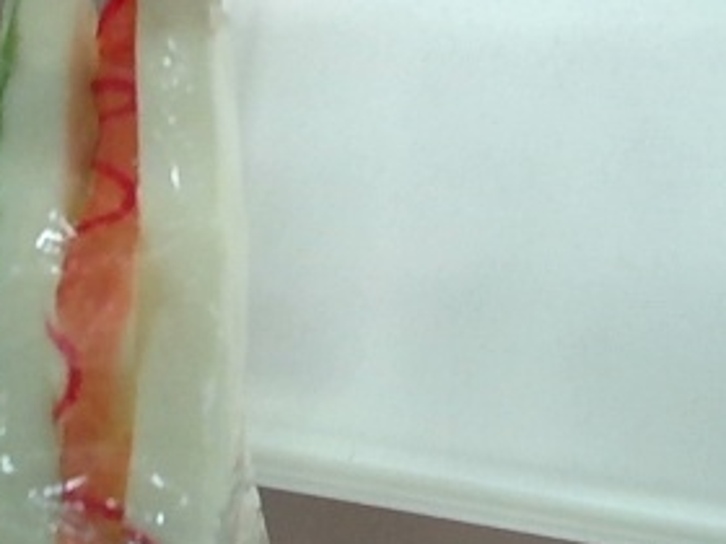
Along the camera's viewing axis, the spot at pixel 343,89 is 0.31 m out.
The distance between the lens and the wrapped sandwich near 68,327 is 0.13 m.
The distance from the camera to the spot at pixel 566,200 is 0.32 m.
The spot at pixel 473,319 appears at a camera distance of 0.33 m.
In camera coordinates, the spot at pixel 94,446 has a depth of 0.12 m.
